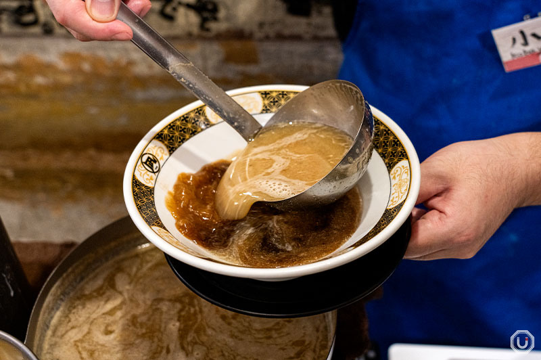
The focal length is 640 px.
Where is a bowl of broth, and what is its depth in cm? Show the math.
Position in the image: (266, 229)
Edges: (124, 186), (414, 202)
Size in pixels = sqrt((414 - 124)^2 + (202 - 186)^2) = 290 px
True size: about 20.3 cm
Depth = focal length * true size / size in pixels = 640 * 20.3 / 290 = 44.8 cm
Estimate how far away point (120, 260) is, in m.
0.485
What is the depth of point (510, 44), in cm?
52.3
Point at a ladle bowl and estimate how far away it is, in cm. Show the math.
Position in the image: (342, 118)
Edges: (324, 204), (337, 80)
Size in pixels = sqrt((337 - 324)^2 + (204 - 80)^2) = 125 px
True size: about 9.4 cm
Depth = focal length * true size / size in pixels = 640 * 9.4 / 125 = 48.1 cm
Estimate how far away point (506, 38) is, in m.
0.528
